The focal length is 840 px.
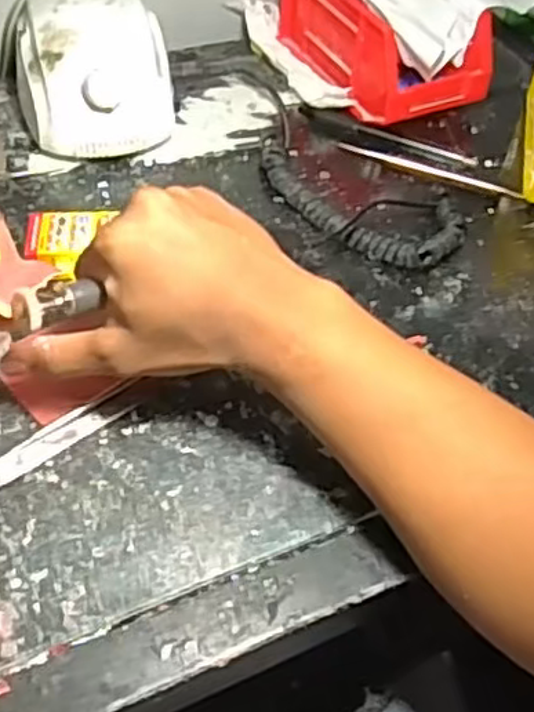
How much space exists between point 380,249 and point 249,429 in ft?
0.526

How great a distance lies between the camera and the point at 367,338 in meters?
0.406

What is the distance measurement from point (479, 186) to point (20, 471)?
0.373 m

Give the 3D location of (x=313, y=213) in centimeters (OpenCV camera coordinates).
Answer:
(3.2, -9.7, 56.1)

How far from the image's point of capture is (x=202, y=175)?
59.7 cm

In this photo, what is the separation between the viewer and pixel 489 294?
1.765 ft

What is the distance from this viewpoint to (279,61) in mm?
681

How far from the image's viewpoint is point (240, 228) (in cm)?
42.3

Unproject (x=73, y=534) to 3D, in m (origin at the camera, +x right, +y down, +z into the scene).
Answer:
(-0.092, 0.084, 0.416)

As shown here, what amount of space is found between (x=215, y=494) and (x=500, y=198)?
1.037ft

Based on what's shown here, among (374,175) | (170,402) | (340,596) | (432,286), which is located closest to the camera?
(340,596)

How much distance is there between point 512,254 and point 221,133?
0.767 feet

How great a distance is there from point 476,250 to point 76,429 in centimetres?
29.1

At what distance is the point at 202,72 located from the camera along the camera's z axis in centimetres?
63.7

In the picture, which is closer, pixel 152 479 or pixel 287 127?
pixel 152 479

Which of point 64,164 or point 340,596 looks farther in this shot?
point 64,164

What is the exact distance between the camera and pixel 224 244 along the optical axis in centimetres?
41.4

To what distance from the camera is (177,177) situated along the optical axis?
1.955 ft

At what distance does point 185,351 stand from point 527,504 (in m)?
0.171

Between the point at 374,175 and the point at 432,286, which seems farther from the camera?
the point at 374,175

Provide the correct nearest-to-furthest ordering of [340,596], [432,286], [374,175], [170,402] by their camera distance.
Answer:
[340,596]
[170,402]
[432,286]
[374,175]

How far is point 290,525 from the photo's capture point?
0.430 m

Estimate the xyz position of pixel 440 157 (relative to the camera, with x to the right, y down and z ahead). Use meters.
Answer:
(0.131, -0.149, 0.622)
